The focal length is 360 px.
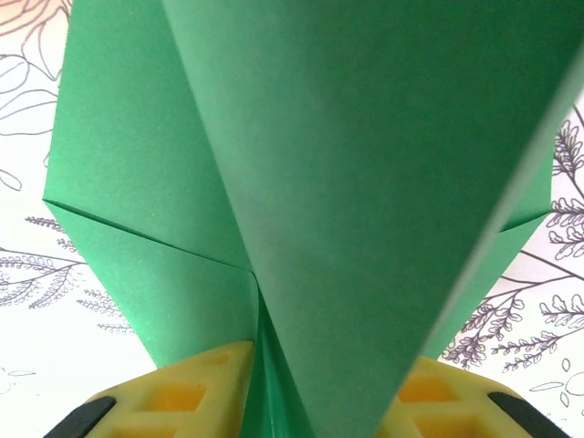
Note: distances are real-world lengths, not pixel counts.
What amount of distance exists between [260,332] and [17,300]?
59 millimetres

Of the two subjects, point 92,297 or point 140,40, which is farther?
point 92,297

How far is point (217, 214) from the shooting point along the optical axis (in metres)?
0.076

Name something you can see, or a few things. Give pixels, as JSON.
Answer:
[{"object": "paper", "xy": [346, 182]}]

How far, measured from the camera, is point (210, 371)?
72mm

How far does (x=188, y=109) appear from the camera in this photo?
0.069m

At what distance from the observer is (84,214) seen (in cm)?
7.6

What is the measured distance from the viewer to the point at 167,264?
0.263ft

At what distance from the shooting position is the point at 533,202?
0.261ft

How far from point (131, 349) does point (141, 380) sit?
0.082ft

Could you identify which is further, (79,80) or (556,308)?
(556,308)

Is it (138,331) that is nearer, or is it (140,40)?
(140,40)

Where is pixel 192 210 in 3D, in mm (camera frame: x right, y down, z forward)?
(-22, -2, 76)

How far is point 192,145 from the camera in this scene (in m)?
0.071

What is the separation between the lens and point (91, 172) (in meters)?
0.073

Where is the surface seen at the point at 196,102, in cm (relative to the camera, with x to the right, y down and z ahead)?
(-1.8, -2.2, 6.7)

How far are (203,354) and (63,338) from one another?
0.127 ft
